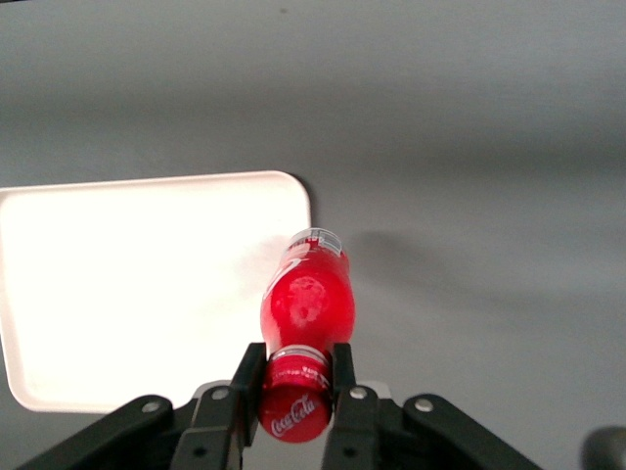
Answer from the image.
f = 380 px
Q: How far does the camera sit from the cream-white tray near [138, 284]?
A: Roughly 41.7 cm from the viewpoint.
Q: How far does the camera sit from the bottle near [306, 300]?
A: Roughly 17.0 cm from the viewpoint.
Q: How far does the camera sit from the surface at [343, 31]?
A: Roughly 35.9 cm from the viewpoint.
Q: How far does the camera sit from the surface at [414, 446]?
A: Roughly 9.6 cm from the viewpoint.
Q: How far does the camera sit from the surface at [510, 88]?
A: Roughly 34.7 cm from the viewpoint.
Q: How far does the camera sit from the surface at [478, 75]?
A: Roughly 34.9 cm from the viewpoint.
